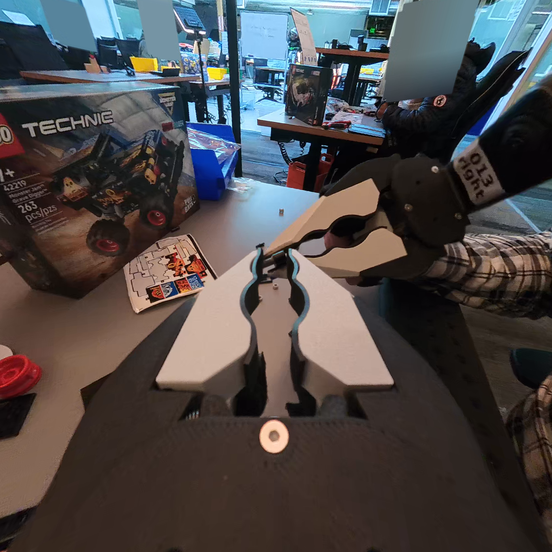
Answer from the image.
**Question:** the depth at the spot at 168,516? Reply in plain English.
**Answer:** The scene depth at the spot at 168,516 is 1.5 in.

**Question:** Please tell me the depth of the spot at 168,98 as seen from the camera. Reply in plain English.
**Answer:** The z-distance from the camera to the spot at 168,98 is 12.7 in.

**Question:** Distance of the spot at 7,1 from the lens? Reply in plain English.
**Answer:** In this image, the depth of the spot at 7,1 is roughly 136.5 in.

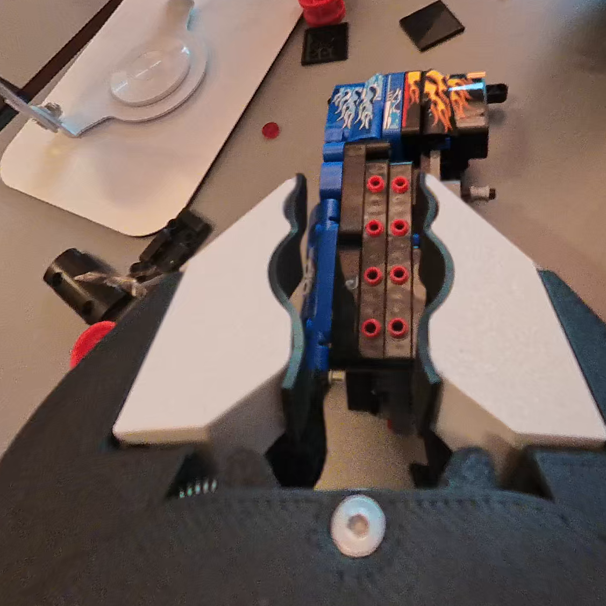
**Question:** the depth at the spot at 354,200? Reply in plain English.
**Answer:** The scene depth at the spot at 354,200 is 5.4 in.

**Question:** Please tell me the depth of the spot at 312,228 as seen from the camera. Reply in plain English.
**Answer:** The z-distance from the camera to the spot at 312,228 is 5.6 in.

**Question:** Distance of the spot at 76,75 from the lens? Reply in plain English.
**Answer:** In this image, the depth of the spot at 76,75 is roughly 13.2 in.

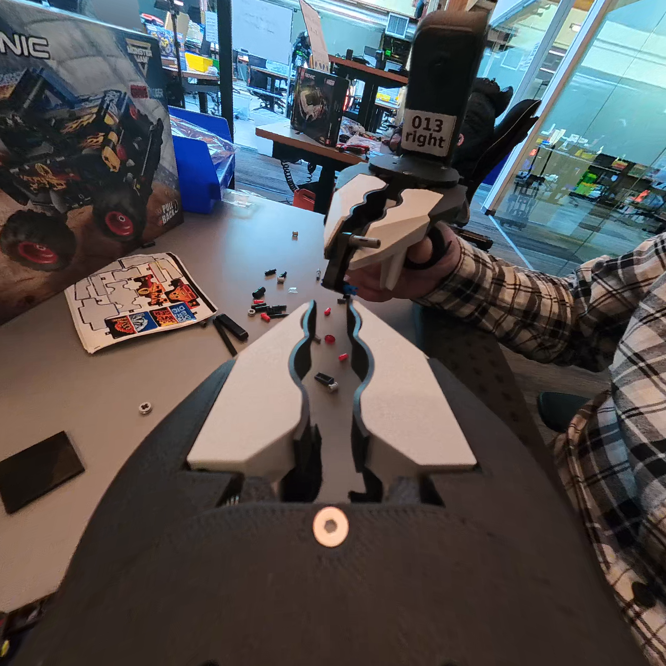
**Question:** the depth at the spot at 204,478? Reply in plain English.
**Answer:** The scene depth at the spot at 204,478 is 2.4 in.

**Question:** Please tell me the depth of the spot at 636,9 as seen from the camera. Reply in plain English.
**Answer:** The z-distance from the camera to the spot at 636,9 is 94.8 in.

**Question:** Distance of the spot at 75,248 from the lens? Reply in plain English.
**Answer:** In this image, the depth of the spot at 75,248 is roughly 10.3 in.

